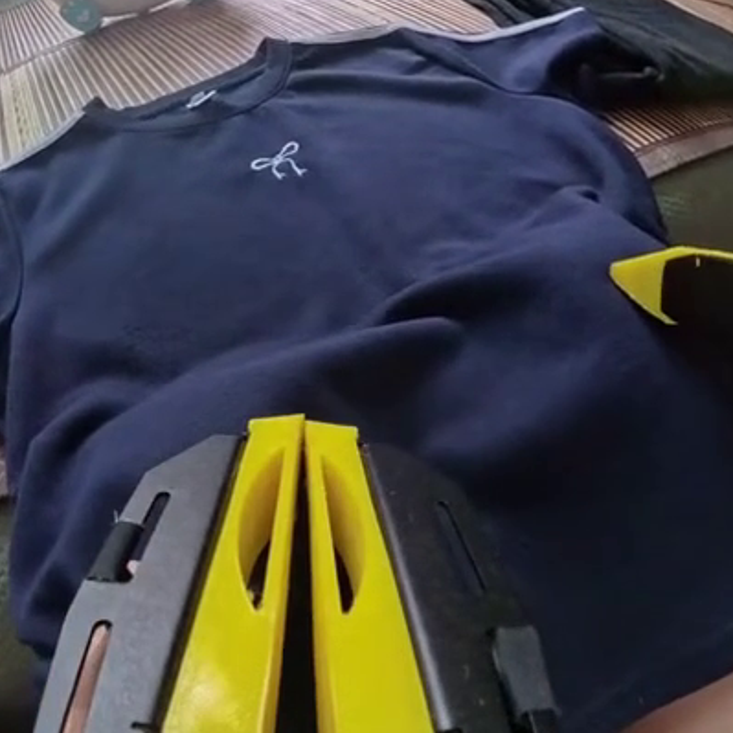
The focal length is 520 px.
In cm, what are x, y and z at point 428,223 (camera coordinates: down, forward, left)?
(-12.0, 42.8, -5.3)

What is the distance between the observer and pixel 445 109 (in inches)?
21.03

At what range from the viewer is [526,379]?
0.916ft

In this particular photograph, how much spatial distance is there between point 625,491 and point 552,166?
1.121 ft

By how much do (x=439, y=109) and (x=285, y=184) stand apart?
0.669 feet

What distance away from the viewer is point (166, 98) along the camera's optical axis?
1.889 feet

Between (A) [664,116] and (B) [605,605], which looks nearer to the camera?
(B) [605,605]

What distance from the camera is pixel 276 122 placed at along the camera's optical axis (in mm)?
523

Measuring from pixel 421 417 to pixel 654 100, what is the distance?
56.9 centimetres

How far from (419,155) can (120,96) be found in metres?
0.420

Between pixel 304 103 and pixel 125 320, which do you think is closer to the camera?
pixel 125 320

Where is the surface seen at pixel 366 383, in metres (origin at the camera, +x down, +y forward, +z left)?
(0.009, 0.282, 0.000)

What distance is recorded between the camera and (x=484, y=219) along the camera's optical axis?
431 millimetres

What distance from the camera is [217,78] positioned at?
59.5 centimetres

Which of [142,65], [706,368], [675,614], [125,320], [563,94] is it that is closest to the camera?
[675,614]

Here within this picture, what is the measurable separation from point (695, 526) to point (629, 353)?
0.099m

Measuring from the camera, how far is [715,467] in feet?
0.801

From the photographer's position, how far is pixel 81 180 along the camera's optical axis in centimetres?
46.8

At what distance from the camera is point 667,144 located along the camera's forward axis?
52.7 centimetres

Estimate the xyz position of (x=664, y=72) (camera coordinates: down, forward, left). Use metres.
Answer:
(-0.363, 0.528, -0.362)

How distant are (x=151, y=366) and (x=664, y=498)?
1.100 ft

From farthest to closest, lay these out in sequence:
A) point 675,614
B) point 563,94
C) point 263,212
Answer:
point 563,94 → point 263,212 → point 675,614

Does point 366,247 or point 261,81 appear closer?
point 366,247
